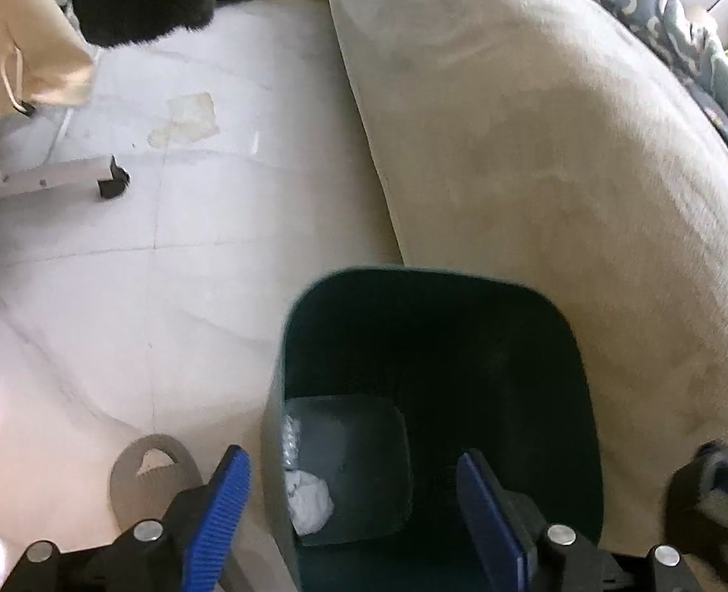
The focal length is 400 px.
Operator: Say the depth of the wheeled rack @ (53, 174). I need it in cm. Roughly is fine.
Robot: 42 centimeters
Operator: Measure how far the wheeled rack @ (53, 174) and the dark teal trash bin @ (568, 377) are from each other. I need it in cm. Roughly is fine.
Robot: 66 centimeters
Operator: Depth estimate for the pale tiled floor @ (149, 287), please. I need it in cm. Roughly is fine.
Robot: 46 centimeters
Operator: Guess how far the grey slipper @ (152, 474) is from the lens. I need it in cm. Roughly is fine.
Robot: 38 centimeters
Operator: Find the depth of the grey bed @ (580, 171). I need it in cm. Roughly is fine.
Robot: 25 centimeters
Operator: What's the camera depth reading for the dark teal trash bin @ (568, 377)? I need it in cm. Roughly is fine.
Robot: 26 centimeters
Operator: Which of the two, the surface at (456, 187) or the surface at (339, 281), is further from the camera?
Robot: The surface at (456, 187)
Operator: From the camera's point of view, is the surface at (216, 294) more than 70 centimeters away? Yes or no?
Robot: No
